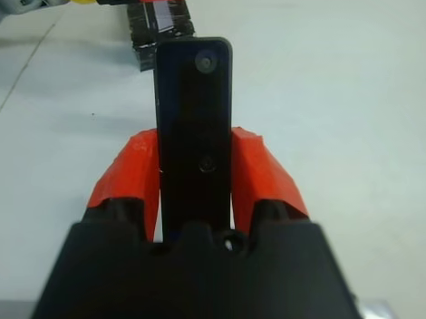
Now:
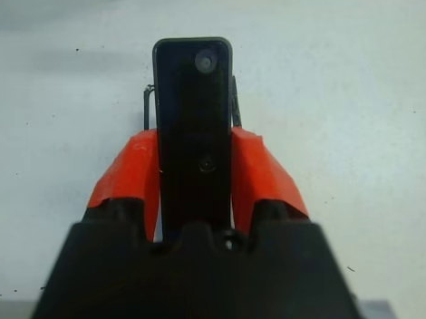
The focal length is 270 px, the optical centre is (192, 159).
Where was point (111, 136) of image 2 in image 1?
hidden
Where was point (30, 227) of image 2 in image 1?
[46, 267]
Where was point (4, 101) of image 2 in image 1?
[29, 156]
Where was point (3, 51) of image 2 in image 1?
[31, 112]
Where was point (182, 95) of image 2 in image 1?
moved
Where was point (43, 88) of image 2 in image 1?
[64, 146]
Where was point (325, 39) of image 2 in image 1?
[294, 117]
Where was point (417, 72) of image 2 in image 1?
[365, 147]
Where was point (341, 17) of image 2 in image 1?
[306, 100]
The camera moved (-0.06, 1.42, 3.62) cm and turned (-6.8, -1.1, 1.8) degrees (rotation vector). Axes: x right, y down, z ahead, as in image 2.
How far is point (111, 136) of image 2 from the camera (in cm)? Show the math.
Match in image 1: hidden, so can't triangulate
Estimated depth ≈ 15.9 cm
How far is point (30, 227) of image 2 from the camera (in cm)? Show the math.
Match in image 1: (46, 267)
Lens distortion: small
Corrected for the turn = (46, 267) rotated by (6.8, 1.1, -1.8) degrees = (61, 235)
Parallax in x = 61 - 30 = 31 px
Pixels from centre = 61 - 192 = -131 px
Depth = (focal length · move right - pixels from centre · move ahead) / parallax = (270 · (-0.06) - (-131) · 3.62) / 31 = (-16.2 - (-474.22)) / 31 = 458.02 / 31 = 14.8 cm
